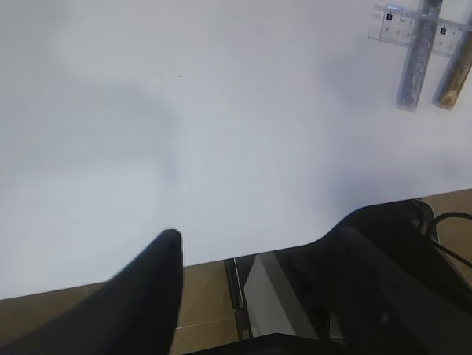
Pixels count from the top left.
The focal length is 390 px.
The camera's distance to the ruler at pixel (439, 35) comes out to 34.1 cm.
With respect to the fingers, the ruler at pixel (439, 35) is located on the right.
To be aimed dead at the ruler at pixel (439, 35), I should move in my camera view up.
